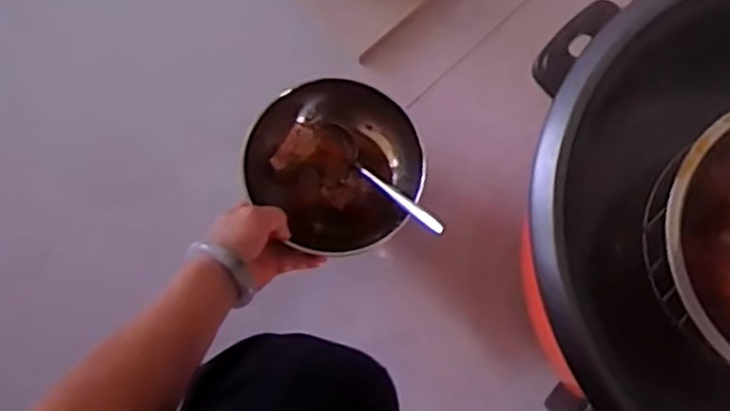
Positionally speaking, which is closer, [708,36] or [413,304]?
[708,36]

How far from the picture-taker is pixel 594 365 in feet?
1.606

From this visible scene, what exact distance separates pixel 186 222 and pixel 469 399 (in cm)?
43.9

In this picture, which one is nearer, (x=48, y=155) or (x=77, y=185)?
(x=48, y=155)

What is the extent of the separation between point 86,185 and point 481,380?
21.85 inches

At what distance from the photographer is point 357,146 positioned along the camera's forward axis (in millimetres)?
697

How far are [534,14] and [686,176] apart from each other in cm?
33.0

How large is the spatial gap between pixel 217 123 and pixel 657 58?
0.505 m

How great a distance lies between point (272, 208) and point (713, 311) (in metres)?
0.366

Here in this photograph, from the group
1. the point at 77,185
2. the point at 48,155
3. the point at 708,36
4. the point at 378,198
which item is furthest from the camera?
the point at 77,185

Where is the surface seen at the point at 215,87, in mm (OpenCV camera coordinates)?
(-180, -142, 856)

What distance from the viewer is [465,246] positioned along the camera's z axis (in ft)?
2.398

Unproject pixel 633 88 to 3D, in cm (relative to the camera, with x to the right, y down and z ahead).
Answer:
(23.6, -10.3, 62.5)

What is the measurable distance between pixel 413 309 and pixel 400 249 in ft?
0.220

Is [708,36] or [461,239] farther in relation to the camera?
[461,239]

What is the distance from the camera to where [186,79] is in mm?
835

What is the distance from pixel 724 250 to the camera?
537mm

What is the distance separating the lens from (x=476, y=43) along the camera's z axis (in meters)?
0.783

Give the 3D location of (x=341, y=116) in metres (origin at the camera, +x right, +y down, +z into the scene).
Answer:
(-0.023, -0.086, 0.689)

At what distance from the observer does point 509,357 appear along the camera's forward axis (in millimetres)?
745

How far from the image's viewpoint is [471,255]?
73.3 centimetres

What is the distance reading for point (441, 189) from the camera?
73.6cm

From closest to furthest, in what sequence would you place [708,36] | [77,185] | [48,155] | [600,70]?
[600,70] → [708,36] → [48,155] → [77,185]
